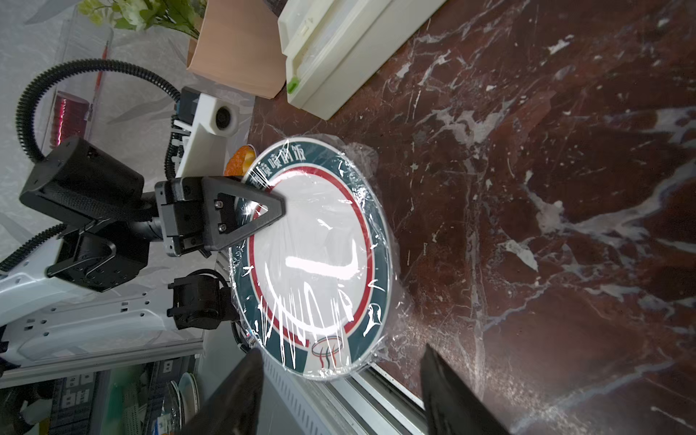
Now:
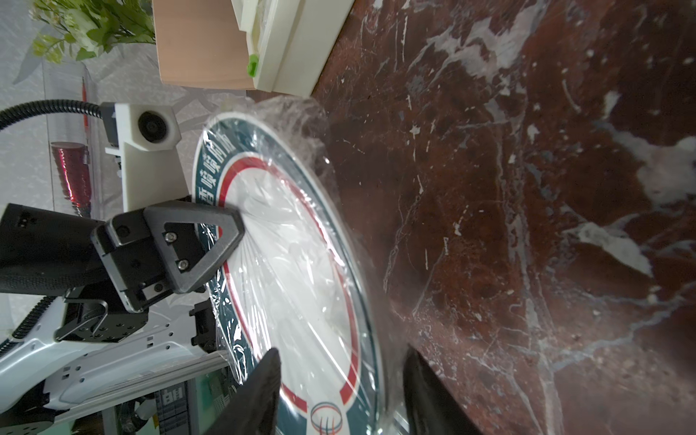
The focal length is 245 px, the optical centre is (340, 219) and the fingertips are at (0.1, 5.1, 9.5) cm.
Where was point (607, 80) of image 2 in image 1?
[527, 164]
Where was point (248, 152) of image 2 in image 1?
[314, 164]
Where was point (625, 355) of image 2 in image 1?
[521, 316]
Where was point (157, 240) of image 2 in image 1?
[207, 204]
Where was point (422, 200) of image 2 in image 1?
[412, 215]
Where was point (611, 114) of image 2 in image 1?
[528, 182]
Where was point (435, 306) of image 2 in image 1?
[410, 292]
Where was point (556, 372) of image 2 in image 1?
[484, 331]
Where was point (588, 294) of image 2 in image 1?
[507, 281]
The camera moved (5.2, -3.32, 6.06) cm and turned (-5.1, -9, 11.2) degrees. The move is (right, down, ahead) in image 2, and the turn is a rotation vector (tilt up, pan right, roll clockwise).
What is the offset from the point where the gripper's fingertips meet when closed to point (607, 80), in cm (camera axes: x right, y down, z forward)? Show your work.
Match in image 1: (527, 164)
Lens distortion: small, but non-square pixels can throw off triangulation
Depth by eye ≈ 10.8 cm
Right of the camera ≈ 11.8 cm
Down from the camera ≈ -5.7 cm
Offset = (right, down, depth) − fingertips = (11.8, -5.7, 10.8) − (0.1, 5.1, 9.5) = (11.7, -10.8, 1.3) cm
Between the fingers? no
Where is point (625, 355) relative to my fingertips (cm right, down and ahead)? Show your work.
Match in image 1: (521, 316)
Lens distortion: small
Corrected for the turn = (521, 316) rotated by (5.1, 9, -11.2) degrees = (599, 259)
Disparity in y = 259 − 355 = -96 px
Pixels from centre = 259 − 219 = 40 px
Depth = (focal length × move down − pixels from centre × move ahead) ÷ disparity = (245 × (-3.32) − 40 × 6.06) ÷ (-96) = (-813.4 − 242.4) ÷ (-96) = -1055.8 ÷ (-96) = 11.0 cm
Right of the camera ≈ 12.9 cm
Down from the camera ≈ 5.7 cm
Offset = (right, down, depth) − fingertips = (12.9, 5.7, 11.0) − (0.1, 5.1, 9.5) = (12.8, 0.6, 1.5) cm
Between the fingers? no
